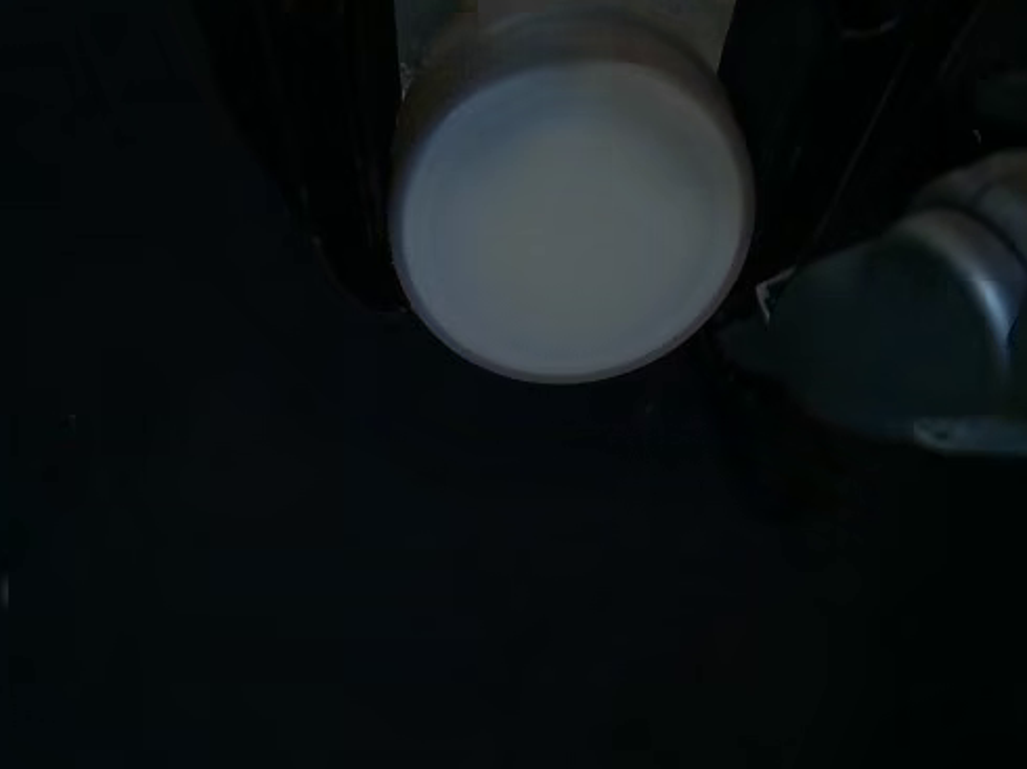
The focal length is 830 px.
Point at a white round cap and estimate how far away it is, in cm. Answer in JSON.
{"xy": [573, 208], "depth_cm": 7.9}
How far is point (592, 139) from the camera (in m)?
0.075
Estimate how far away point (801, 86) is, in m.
0.071
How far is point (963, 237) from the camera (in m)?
0.253
